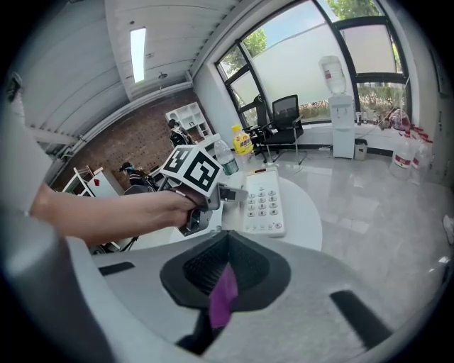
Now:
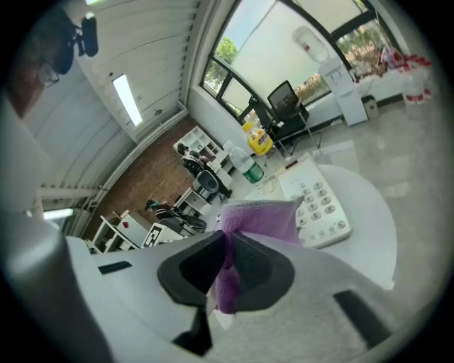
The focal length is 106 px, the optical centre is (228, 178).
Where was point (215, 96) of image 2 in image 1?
[224, 80]
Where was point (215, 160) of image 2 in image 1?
[202, 142]
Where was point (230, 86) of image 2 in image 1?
[243, 76]
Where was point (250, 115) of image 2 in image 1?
[251, 111]
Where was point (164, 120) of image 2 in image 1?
[166, 86]
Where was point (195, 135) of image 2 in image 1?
[191, 111]
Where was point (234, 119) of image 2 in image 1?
[234, 109]
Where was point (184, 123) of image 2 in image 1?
[184, 95]
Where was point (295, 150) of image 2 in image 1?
[278, 159]
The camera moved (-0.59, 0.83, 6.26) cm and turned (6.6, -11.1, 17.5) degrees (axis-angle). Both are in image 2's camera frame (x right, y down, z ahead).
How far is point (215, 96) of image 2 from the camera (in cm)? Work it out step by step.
Match in image 1: (224, 80)
Lens distortion: too large to triangulate
Depth by eye ~ 252.5 cm
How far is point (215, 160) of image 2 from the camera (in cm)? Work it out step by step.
Match in image 1: (202, 142)
Lens distortion: small
Without the rotation = (202, 142) rotated by (-6.6, 11.1, -17.5) degrees = (216, 162)
Parallax in y = 162 - 160 = 2 px, too small to triangulate
Depth by eye ~ 317.6 cm
